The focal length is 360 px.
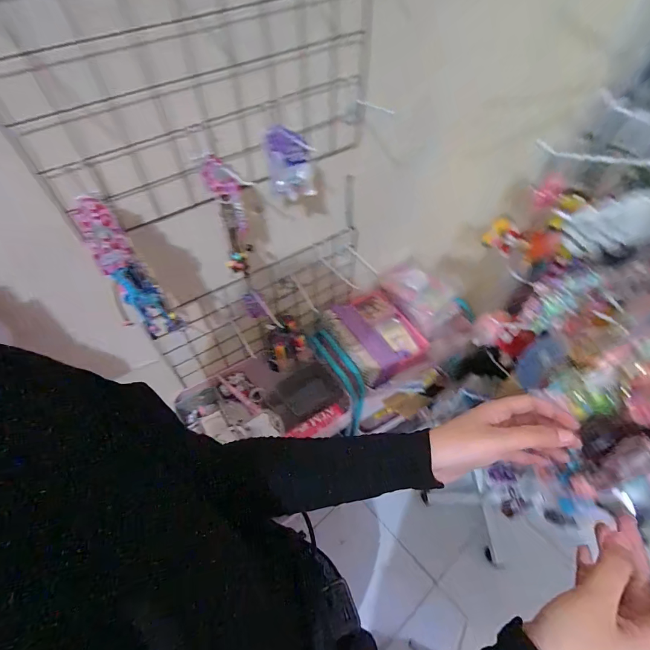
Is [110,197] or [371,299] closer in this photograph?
[110,197]

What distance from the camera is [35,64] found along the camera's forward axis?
36.9 centimetres

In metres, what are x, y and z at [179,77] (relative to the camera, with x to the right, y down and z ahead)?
(-0.189, -0.318, 0.465)

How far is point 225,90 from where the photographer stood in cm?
50.8

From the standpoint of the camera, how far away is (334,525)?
131.7 centimetres

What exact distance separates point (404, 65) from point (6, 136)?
0.584 meters

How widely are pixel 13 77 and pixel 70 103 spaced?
0.052 m

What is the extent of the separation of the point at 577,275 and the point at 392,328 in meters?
0.574

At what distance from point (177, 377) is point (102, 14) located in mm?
644

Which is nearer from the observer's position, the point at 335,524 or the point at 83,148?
the point at 83,148

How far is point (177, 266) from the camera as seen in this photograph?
0.676 metres

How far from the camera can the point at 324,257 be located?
0.846 m

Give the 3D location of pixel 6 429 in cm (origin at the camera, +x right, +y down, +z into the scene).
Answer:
(-22.5, 7.4, 24.2)

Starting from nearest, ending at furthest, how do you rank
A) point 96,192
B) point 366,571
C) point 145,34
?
point 145,34 → point 96,192 → point 366,571

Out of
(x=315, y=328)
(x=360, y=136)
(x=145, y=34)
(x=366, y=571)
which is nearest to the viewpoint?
(x=145, y=34)

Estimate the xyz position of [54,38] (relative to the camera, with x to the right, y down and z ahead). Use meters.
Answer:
(-0.276, -0.291, 0.365)

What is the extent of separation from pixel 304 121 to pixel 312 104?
0.088 ft

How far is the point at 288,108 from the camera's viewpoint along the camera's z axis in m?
0.576

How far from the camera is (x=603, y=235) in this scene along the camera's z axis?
13.27 inches

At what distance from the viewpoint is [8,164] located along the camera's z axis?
423mm

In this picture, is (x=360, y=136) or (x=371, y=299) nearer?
(x=360, y=136)

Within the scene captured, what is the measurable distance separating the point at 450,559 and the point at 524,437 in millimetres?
1169

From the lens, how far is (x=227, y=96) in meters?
0.516
